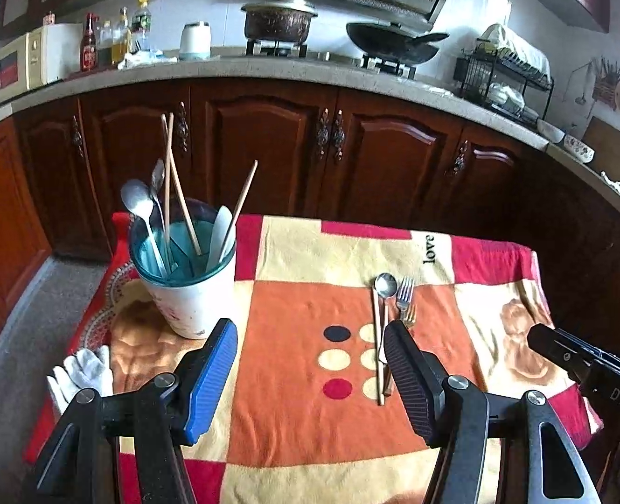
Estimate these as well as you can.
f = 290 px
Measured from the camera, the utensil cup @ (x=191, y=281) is 26.1 cm away.
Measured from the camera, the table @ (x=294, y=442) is 25.3 cm away.
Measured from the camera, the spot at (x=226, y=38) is 96.6 cm away.
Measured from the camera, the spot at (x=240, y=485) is 20.6 cm away.
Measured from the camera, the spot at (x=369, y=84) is 64.6 cm away.
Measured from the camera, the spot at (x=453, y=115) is 70.8 cm away.
